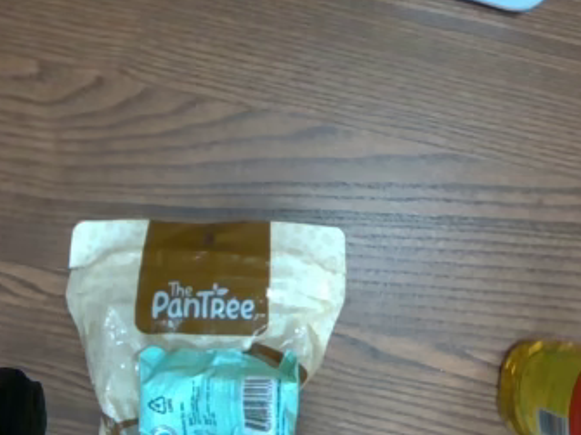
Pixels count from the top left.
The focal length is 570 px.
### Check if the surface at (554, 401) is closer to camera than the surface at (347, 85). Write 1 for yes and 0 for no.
1

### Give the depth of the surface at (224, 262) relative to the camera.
309 mm.

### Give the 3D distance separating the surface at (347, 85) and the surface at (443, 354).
177 mm.

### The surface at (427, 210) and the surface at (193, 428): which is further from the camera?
The surface at (427, 210).

